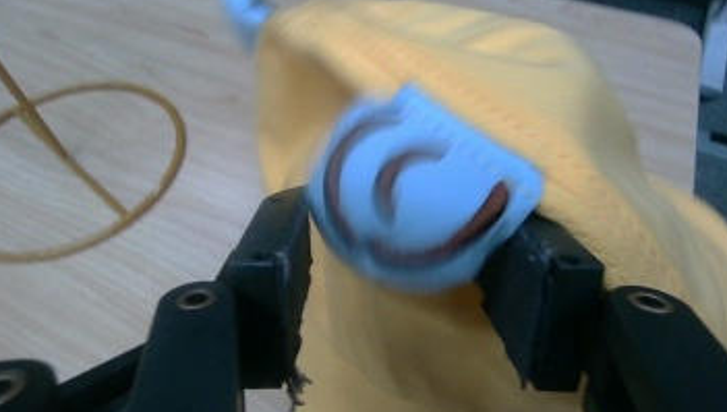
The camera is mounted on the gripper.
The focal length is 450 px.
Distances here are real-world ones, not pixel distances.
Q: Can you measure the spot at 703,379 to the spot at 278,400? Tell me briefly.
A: approx 19.6 cm
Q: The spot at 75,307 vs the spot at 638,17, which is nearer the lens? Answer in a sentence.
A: The spot at 75,307 is closer to the camera.
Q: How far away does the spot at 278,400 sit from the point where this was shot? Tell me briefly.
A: 21.7 cm or so.
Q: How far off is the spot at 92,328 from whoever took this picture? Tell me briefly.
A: 23.6 cm.
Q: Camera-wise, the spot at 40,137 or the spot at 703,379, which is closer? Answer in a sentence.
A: That's the spot at 703,379.
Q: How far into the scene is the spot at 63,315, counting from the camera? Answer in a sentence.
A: It's roughly 24.0 cm from the lens.
